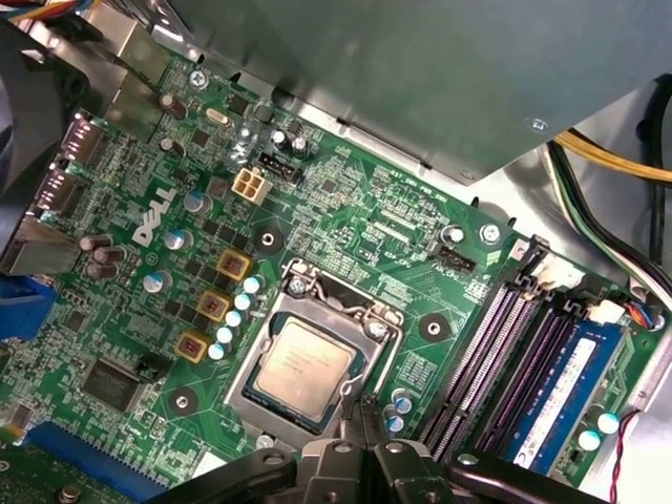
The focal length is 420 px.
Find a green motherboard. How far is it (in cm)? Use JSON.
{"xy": [341, 210], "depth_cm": 16.7}
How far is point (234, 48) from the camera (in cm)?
15.8
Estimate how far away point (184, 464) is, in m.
0.169
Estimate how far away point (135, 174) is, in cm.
17.0
